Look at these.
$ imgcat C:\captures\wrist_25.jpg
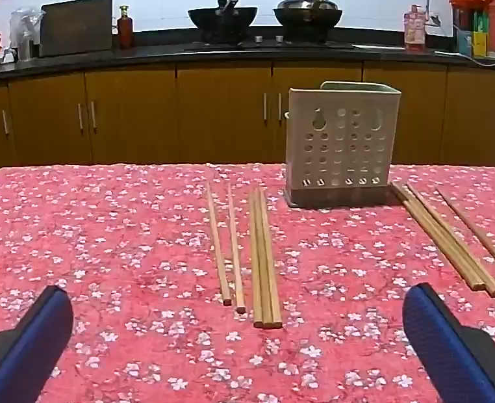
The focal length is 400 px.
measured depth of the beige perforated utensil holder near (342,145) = 45.2cm
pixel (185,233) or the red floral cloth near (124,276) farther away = Pixel (185,233)
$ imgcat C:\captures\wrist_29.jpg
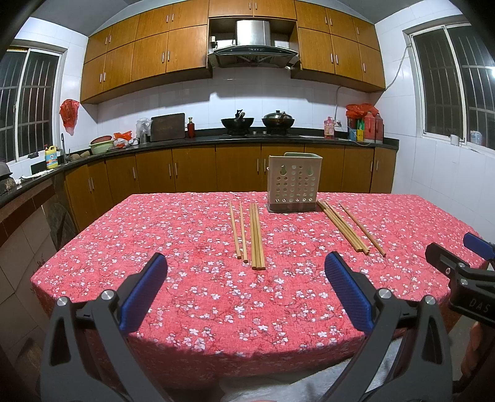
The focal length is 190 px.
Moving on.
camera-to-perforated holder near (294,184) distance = 45.4cm
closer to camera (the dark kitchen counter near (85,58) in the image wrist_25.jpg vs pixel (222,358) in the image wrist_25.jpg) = Pixel (222,358) in the image wrist_25.jpg
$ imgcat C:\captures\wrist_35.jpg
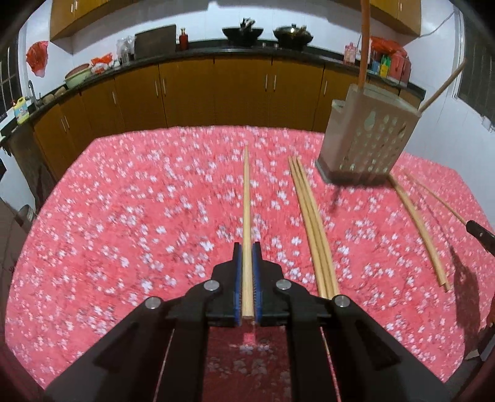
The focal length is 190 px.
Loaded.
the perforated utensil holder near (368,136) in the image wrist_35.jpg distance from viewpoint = 19.6cm
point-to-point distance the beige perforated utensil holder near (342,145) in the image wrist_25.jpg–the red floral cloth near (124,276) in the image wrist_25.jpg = 27.8cm
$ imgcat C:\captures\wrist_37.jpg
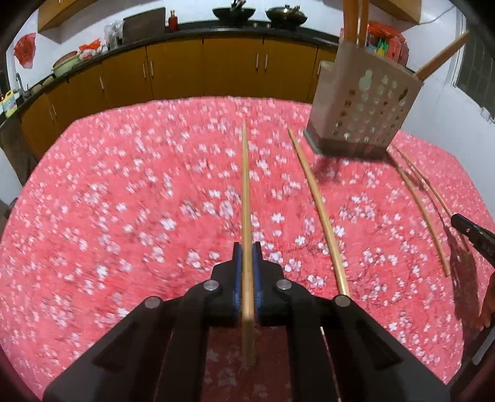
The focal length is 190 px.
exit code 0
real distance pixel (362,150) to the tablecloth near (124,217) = 28.8cm
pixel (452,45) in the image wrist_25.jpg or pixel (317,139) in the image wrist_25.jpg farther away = Pixel (452,45) in the image wrist_25.jpg
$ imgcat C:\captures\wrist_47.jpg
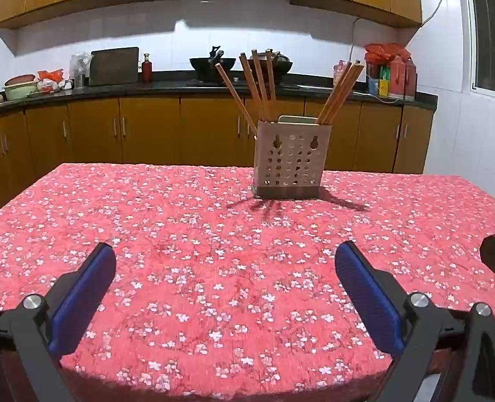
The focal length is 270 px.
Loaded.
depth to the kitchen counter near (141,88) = 140.1cm
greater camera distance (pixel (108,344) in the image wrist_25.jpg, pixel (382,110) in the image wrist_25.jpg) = Pixel (382,110) in the image wrist_25.jpg
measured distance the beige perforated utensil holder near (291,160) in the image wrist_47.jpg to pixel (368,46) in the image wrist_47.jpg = 214.2cm
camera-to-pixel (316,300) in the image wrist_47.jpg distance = 27.3cm
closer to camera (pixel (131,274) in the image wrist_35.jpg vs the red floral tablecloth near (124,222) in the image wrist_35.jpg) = Pixel (131,274) in the image wrist_35.jpg
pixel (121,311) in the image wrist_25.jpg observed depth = 29.7cm
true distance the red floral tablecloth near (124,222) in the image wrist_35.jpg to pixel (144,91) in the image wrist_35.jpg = 129.6cm
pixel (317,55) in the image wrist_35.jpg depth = 113.2cm
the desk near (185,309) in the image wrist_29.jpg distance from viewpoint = 20.3cm
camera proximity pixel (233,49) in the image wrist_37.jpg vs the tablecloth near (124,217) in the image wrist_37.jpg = The tablecloth near (124,217) in the image wrist_37.jpg
